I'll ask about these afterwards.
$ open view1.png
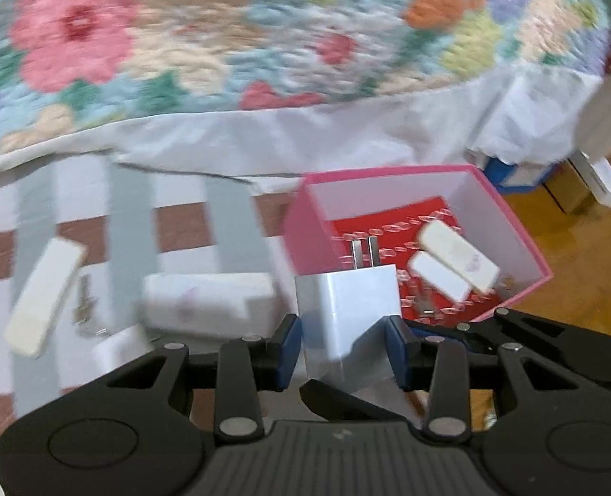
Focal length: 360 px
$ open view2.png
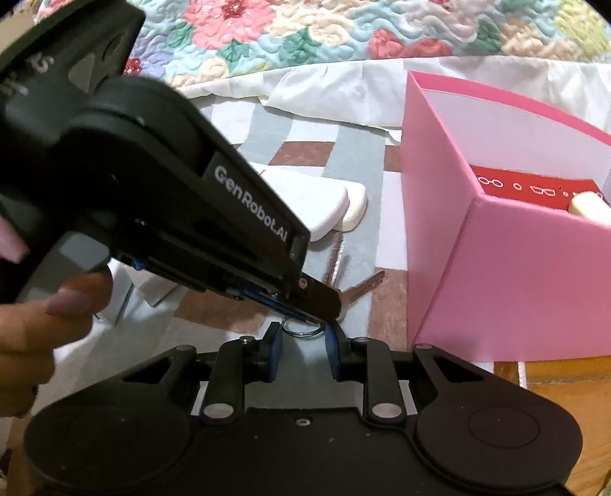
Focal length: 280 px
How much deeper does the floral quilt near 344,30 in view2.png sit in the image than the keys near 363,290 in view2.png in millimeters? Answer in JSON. {"answer_mm": 85}
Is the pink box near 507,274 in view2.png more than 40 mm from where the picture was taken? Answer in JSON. {"answer": true}
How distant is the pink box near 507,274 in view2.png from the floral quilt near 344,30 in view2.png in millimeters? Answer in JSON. {"answer_mm": 359}
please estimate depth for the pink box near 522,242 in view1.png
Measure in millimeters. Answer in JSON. {"answer_mm": 427}
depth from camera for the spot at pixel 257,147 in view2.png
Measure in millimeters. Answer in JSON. {"answer_mm": 356}
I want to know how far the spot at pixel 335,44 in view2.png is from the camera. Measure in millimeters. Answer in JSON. {"answer_mm": 288}
